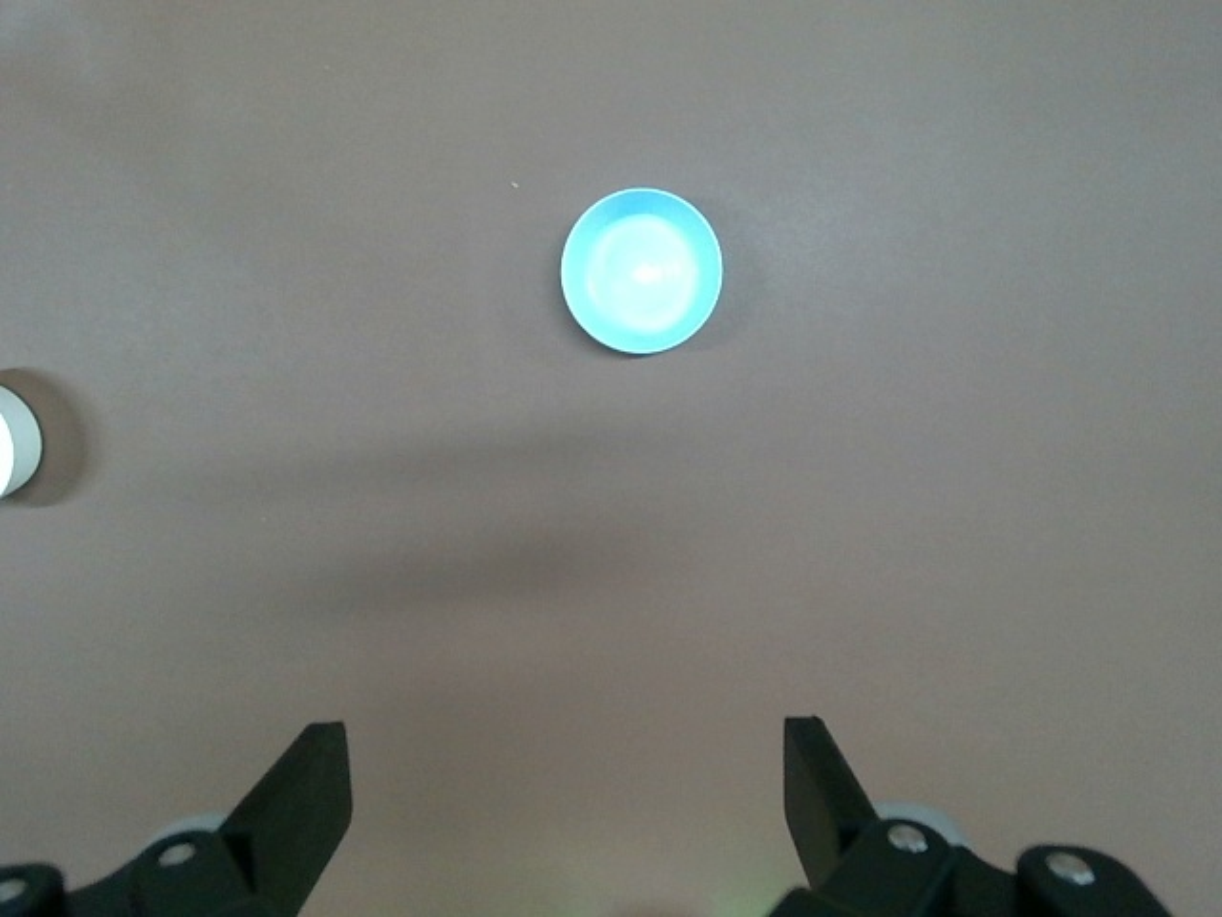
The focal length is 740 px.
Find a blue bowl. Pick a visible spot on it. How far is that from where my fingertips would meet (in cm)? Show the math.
Where the fingertips would meet: at (567, 730), depth: about 16.4 cm
Blue bowl: at (642, 253), depth: about 58.5 cm
Ahead = object depth - fingertip depth = 58.5 - 16.4 = 42.1 cm
Right of the fingertips: about 3.2 cm
Down from the fingertips: about -22.5 cm
Total distance = sqrt(ahead^2 + right^2 + down^2) = sqrt(42.1^2 + 3.2^2 + (-22.5)^2) = 47.8 cm
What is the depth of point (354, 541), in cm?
64.1
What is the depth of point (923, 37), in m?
0.548
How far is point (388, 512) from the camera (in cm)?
63.5
